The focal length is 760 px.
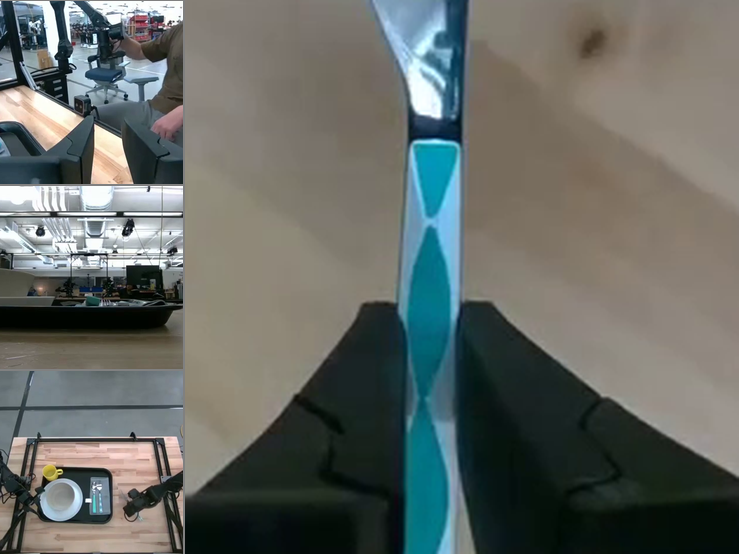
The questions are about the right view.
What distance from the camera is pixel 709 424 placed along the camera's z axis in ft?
0.467

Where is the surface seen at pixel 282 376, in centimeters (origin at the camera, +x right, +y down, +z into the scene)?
(-3.5, 1.9, 14.8)

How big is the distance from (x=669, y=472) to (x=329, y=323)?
8.8 cm

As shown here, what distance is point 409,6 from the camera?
0.305 feet

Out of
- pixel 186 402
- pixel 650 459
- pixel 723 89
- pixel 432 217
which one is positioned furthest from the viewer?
pixel 186 402

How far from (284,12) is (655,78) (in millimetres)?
61

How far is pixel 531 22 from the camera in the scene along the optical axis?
0.119 metres

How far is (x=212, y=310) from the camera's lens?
14.4cm

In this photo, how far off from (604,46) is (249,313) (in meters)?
0.080

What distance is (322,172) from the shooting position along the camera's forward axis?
13.2 centimetres

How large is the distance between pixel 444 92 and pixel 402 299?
0.088 feet

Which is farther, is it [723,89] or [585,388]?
[723,89]

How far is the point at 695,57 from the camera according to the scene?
119 mm

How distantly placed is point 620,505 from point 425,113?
53 millimetres

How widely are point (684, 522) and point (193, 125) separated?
11.0 cm

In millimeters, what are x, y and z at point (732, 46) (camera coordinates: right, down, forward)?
(41, -35, 118)

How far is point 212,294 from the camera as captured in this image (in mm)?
143

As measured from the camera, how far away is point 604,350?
139 millimetres

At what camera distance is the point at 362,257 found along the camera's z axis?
0.450 ft

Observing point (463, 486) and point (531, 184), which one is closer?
point (463, 486)

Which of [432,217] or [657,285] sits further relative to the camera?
[657,285]

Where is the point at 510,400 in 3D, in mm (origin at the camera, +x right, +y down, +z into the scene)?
(5, 12, 79)

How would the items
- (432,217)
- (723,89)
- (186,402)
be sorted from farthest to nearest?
(186,402), (723,89), (432,217)
